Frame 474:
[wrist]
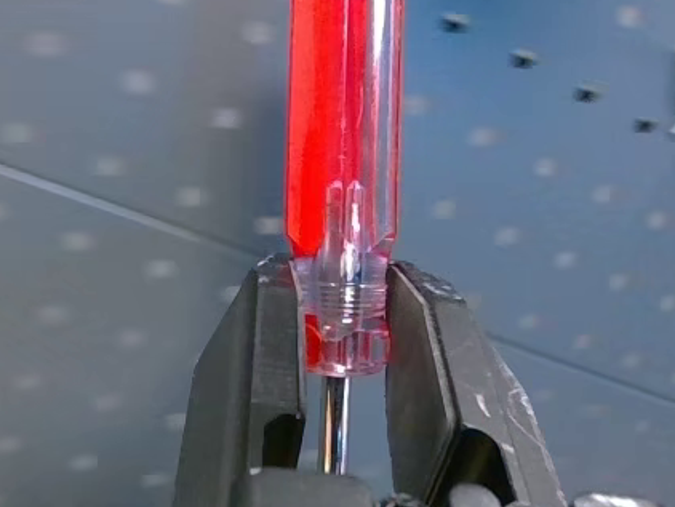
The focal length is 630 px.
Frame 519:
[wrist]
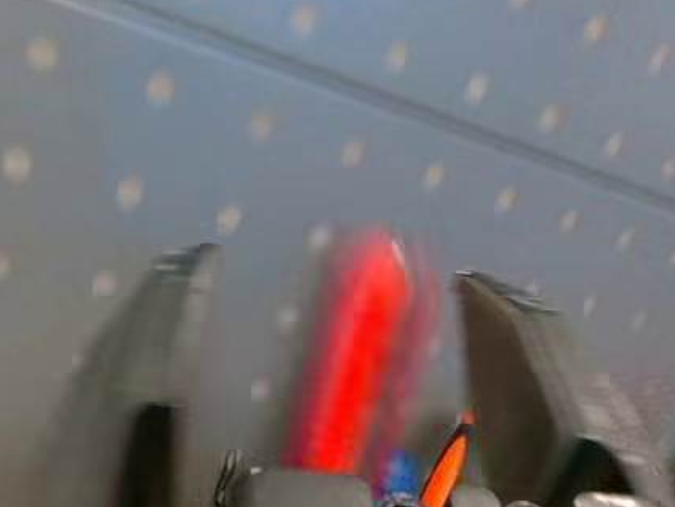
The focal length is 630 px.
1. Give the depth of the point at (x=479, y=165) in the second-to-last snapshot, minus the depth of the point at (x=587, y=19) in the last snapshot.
37 mm.
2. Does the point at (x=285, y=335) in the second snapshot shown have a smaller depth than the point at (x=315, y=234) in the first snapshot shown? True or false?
False.
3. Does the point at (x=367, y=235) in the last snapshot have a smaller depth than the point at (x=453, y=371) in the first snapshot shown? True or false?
False.
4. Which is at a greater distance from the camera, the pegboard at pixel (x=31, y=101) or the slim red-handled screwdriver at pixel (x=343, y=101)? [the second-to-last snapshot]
The pegboard.
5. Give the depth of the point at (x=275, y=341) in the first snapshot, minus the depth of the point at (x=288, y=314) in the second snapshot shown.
-83 mm.
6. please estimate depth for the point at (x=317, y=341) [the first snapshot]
118 mm.
